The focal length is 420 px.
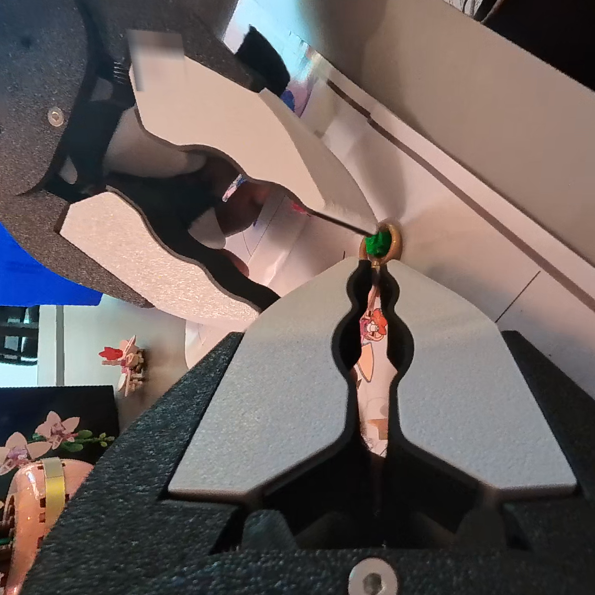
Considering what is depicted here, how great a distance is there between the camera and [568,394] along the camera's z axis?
0.071 metres

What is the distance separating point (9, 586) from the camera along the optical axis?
0.233 meters

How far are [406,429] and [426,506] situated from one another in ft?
0.046

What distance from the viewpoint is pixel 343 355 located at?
0.095 m

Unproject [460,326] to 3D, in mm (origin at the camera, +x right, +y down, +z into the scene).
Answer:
(38, 7, 91)

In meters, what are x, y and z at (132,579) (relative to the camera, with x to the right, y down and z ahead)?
(-0.020, 0.036, 0.059)

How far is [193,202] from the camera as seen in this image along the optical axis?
0.187 metres

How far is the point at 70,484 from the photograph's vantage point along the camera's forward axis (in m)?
0.255

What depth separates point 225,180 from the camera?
0.199 m

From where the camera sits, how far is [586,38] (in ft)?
0.634

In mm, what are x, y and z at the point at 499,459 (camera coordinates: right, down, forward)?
(33, 26, 63)

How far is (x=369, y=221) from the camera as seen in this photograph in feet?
0.448

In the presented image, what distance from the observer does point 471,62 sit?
0.128 meters
